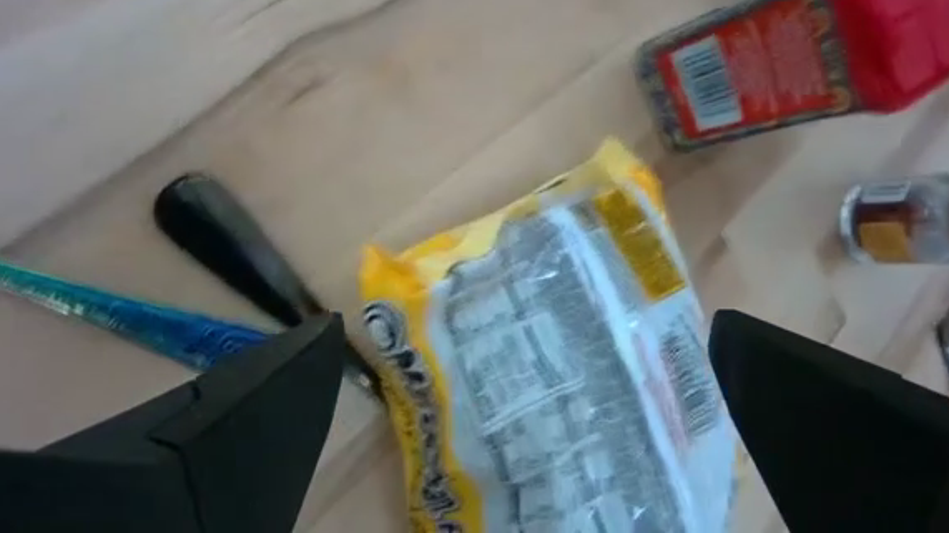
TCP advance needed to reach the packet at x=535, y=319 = 1.3 in
